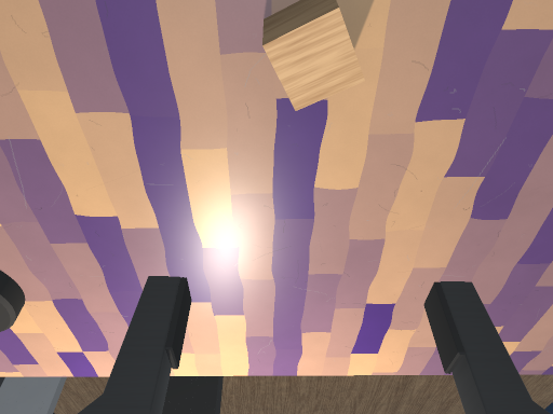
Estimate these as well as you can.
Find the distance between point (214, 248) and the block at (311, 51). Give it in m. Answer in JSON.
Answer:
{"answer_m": 0.178}
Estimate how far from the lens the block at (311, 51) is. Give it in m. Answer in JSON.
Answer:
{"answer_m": 0.169}
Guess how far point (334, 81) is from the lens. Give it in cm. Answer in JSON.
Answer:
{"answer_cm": 17.8}
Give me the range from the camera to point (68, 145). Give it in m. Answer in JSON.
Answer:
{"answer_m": 0.240}
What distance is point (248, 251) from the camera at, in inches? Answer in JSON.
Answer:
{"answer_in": 12.1}
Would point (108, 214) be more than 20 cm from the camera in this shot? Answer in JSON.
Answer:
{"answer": true}
